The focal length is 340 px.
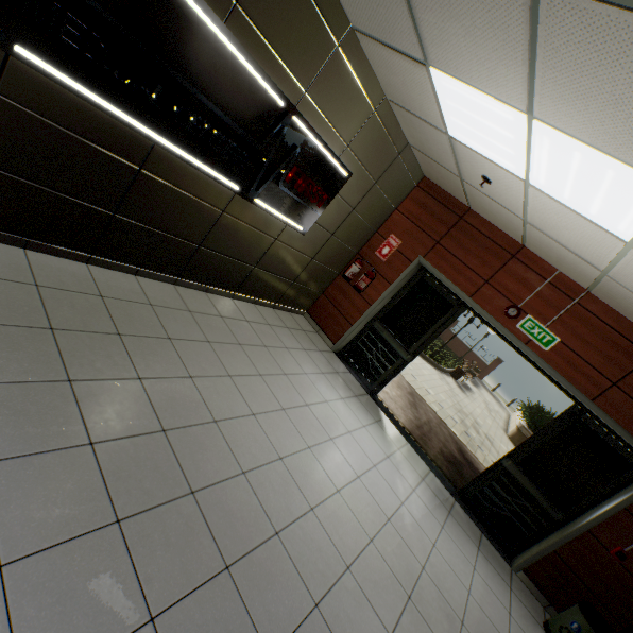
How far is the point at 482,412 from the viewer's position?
16.0 metres

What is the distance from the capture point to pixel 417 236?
19.1 feet

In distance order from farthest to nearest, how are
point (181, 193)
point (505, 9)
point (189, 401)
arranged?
point (181, 193)
point (189, 401)
point (505, 9)

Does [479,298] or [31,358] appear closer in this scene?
[31,358]

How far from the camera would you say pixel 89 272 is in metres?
3.28

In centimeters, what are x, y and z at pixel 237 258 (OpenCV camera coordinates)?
(-107, -77, 457)

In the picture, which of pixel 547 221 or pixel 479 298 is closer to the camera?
pixel 547 221

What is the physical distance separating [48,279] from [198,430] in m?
1.80

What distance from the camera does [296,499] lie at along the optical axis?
284cm

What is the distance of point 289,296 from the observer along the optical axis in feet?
19.7

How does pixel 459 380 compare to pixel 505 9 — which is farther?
pixel 459 380

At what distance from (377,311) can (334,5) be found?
4.23 meters

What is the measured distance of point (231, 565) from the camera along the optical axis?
205cm

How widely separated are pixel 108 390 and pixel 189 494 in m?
0.94

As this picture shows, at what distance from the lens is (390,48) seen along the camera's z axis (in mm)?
3107

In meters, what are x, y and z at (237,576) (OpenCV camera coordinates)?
(-0.48, 1.58, 2.02)

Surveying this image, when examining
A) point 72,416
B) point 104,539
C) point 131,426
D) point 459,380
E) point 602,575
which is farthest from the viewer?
point 459,380

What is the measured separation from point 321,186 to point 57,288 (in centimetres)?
315

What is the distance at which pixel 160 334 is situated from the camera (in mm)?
3296

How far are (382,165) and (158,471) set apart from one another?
15.5 feet

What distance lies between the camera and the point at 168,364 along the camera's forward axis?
9.95 feet

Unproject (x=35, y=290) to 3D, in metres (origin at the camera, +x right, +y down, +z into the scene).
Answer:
(-2.22, -0.20, 2.65)

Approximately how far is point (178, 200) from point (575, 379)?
5.31 meters
